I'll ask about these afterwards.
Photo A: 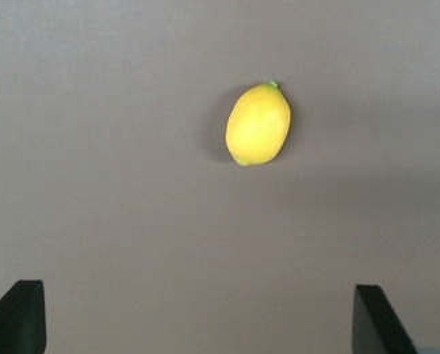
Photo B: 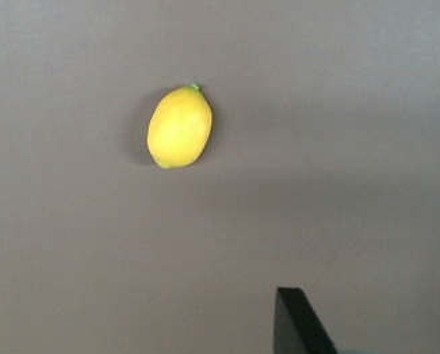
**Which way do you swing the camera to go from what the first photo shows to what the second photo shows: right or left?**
right

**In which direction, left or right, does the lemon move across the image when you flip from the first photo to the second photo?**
left

